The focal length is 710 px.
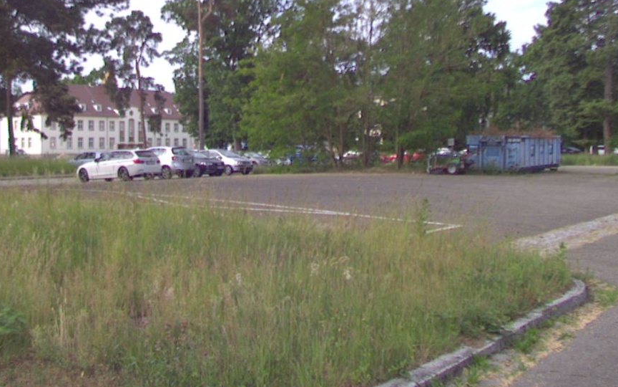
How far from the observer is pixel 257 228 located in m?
7.98

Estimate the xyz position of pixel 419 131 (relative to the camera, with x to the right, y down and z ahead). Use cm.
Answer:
(505, -285, 3405)

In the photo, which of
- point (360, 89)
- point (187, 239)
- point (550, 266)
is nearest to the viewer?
point (187, 239)

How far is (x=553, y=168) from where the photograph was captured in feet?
124

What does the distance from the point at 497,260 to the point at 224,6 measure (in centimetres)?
6711

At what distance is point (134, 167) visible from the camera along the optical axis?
102 feet

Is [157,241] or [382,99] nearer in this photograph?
[157,241]

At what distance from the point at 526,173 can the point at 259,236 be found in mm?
26291

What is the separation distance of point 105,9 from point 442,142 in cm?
1751

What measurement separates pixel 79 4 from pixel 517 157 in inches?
799

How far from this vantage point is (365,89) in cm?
3111

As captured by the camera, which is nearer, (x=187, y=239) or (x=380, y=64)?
(x=187, y=239)

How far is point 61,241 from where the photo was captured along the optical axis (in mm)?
7902

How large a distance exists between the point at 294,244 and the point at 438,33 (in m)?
29.0

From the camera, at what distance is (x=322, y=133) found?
3460 cm

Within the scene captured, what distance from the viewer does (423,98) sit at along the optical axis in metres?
34.7

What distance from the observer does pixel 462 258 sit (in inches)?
318

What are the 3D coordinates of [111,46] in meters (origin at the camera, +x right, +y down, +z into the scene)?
(-6.89, -4.96, 23.98)

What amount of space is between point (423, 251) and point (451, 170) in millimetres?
25589

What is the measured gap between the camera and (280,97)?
37.1 m

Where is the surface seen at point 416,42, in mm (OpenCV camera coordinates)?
(4653, -6436, 31801)

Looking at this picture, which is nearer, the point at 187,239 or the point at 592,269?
the point at 187,239

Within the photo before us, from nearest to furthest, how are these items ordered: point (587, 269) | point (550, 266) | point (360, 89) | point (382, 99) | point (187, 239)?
1. point (187, 239)
2. point (550, 266)
3. point (587, 269)
4. point (360, 89)
5. point (382, 99)
